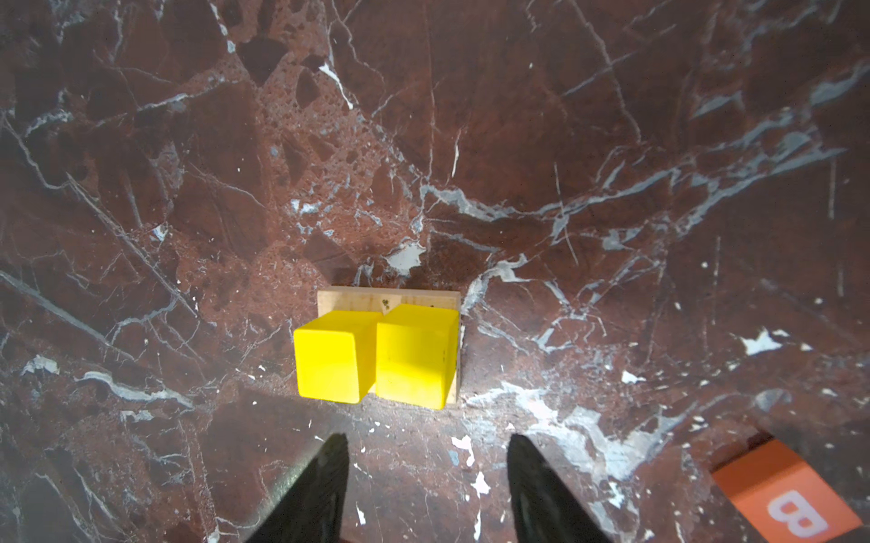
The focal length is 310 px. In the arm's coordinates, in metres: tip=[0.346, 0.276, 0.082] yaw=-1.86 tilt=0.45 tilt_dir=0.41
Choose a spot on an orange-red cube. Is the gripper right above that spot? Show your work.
Orange-red cube: at (786, 493)
Going straight down, the gripper lands at: (441, 401)
Error right in the image ≈ 0.132 m
Error up in the image ≈ -0.033 m
Image right, in the arm's axes = (cos(yaw), sin(yaw)) = (cos(-1.86), sin(-1.86)) = (-0.285, -0.958)
Image up, in the arm's axes = (-sin(yaw), cos(yaw)) = (0.958, -0.285)
Move = error right × image right + error up × image up = 0.132 × (-0.285, -0.958) + (-0.033) × (0.958, -0.285) = (-0.069, -0.117) m
Target = tip + move = (0.346, 0.276) + (-0.069, -0.117) = (0.277, 0.159) m
Length of the move = √((-0.069)² + (-0.117)²) = 0.136 m
Lined up (within 0.02 m)? 0.136 ≥ 0.02, so no
